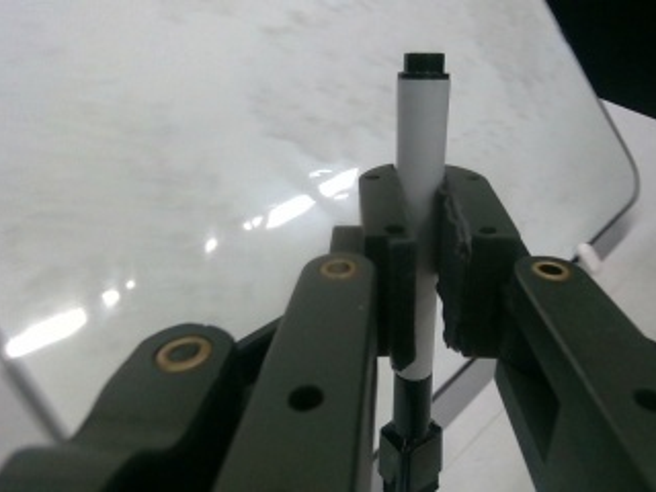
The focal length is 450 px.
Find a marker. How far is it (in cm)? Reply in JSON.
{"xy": [423, 80], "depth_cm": 9.6}
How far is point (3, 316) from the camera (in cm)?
15.2
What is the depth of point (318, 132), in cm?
22.8
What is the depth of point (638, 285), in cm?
32.5
